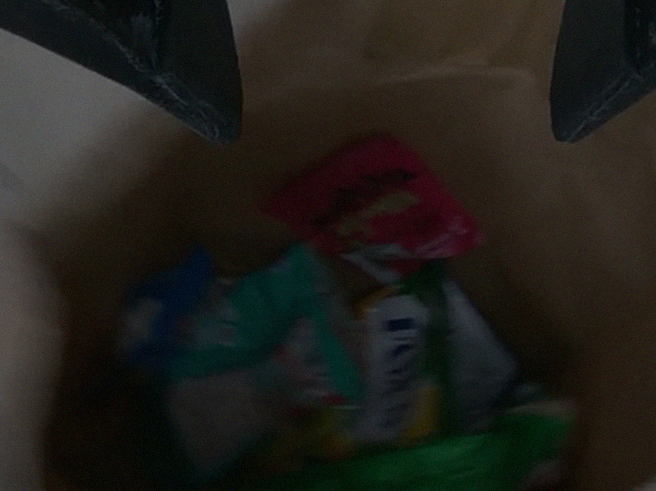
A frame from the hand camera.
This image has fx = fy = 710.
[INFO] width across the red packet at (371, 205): 74 mm
